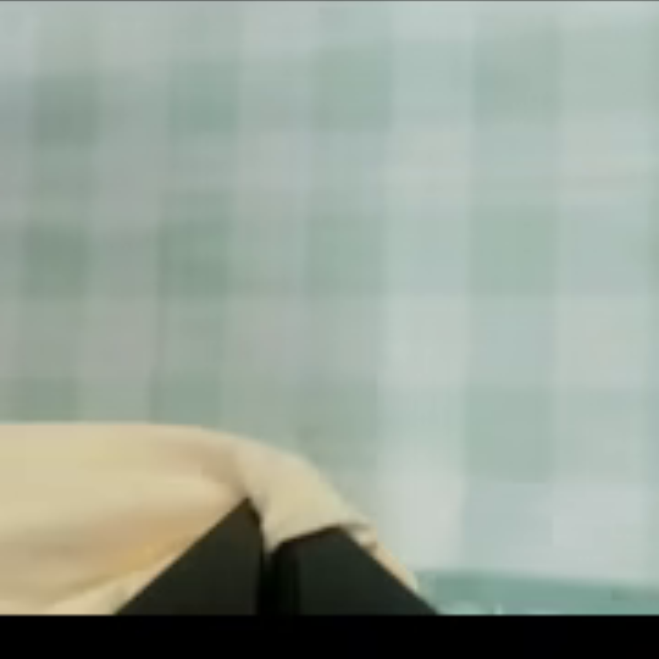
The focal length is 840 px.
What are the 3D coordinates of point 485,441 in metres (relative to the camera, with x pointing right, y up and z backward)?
(0.072, -0.052, -0.394)

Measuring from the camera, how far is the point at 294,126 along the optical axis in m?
0.432

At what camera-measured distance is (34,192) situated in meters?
0.452

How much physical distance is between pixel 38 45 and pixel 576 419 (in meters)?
0.343

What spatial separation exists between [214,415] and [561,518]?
0.171 meters

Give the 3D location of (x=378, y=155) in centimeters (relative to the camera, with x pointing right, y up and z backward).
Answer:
(2.4, 8.6, -42.3)

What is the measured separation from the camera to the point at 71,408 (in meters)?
0.435

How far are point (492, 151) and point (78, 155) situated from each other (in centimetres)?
21.7

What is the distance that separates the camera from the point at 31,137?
17.94 inches

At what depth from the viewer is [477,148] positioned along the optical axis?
0.415 meters

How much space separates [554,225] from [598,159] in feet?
0.118

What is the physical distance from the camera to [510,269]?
0.405m

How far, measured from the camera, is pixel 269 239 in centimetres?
42.7

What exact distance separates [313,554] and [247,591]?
0.018 meters

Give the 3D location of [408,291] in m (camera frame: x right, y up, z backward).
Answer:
(0.038, 0.019, -0.412)

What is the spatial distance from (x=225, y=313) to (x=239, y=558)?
0.283 metres

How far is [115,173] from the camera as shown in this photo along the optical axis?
0.446 m

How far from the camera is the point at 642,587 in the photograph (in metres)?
0.373
